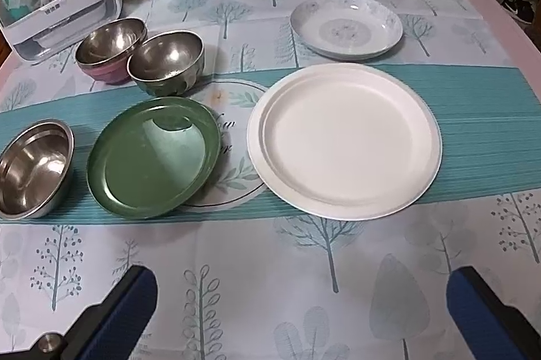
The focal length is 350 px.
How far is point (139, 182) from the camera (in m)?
0.373
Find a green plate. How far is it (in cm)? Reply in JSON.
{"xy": [154, 165], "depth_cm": 38.6}
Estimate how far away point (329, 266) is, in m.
0.323
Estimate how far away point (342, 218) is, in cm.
33.4
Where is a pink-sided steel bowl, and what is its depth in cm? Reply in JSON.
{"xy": [110, 49], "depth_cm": 46.3}
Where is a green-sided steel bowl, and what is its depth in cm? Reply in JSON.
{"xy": [167, 63], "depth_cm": 44.5}
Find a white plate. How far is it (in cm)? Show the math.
Location: (345, 141)
Endpoints: (246, 142), (441, 142)
Span in the image = 441 - 246 = 195 px
True span ≈ 22.6 cm
Depth = focal length * true span / span in the image = 350 * 22.6 / 195 = 40.6 cm
